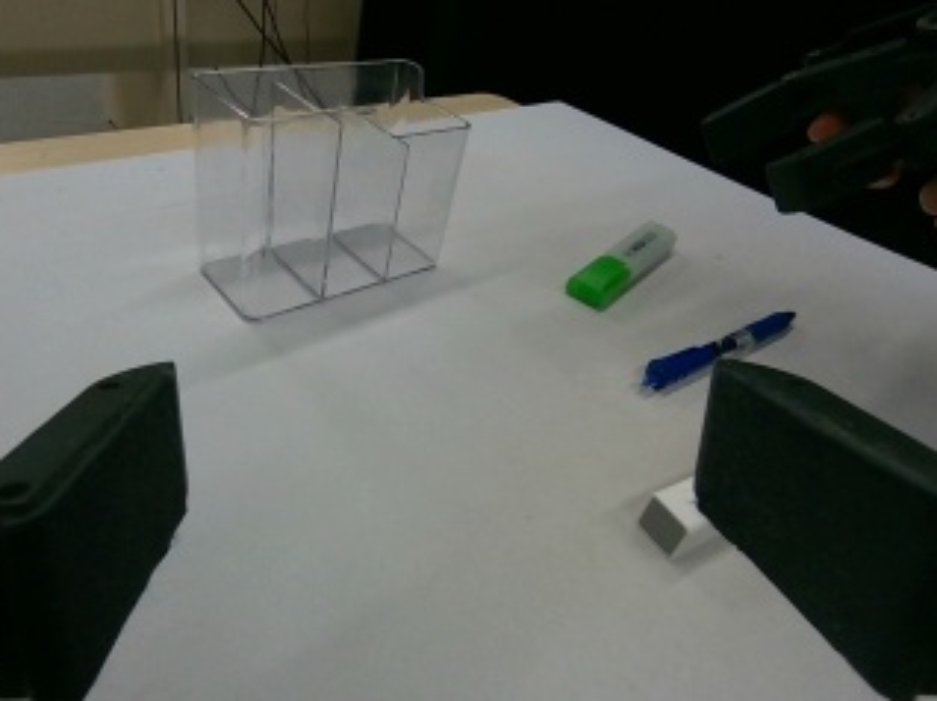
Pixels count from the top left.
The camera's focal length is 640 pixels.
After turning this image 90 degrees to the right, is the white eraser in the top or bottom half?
Bottom
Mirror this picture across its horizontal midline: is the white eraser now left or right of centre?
Right
